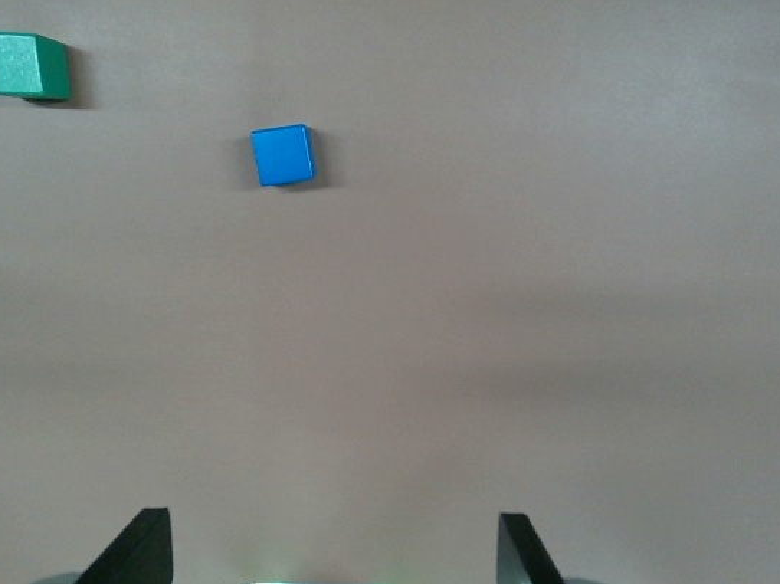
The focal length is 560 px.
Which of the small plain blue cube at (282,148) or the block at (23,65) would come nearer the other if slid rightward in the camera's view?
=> the block
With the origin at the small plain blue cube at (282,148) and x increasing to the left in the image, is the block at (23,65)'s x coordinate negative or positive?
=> positive
